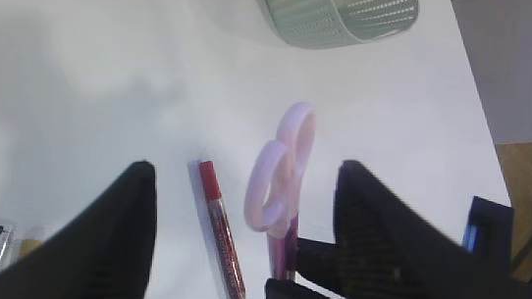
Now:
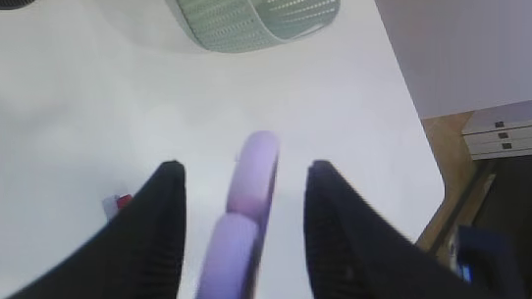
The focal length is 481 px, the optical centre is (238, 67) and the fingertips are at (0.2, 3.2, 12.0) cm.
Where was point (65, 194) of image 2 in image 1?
[158, 153]
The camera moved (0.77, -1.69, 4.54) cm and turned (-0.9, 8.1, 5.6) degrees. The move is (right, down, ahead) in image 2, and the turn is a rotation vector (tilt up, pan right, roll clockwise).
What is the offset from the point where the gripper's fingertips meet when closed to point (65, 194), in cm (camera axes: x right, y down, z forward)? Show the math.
Same point in image 1: (158, 153)
Lens distortion: small
Without the rotation = (158, 153) rotated by (0.9, -8.1, -5.6) degrees = (95, 159)
Parallax in y = 159 − 194 = -35 px
Pixels from centre = 159 − 67 = 92 px
Depth = (focal length × move down − pixels from centre × move ahead) ÷ parallax = (481 × (-1.69) − 92 × 4.54) ÷ (-35) = (-812.89 − 417.68) ÷ (-35) = -1230.57 ÷ (-35) = 35.2 cm
Right of the camera = (x − centre x) × depth ÷ focal length = (65 − 238) × 35.2 ÷ 481 = -12.7 cm
Down from the camera = (y − centre y) × depth ÷ focal length = (194 − 67) × 35.2 ÷ 481 = 9.3 cm
Offset = (right, down, depth) − fingertips = (-12.7, 9.3, 35.2) − (0.2, 3.2, 12.0) = (-12.9, 6.1, 23.2) cm
Is that point where the fingertips would close? no
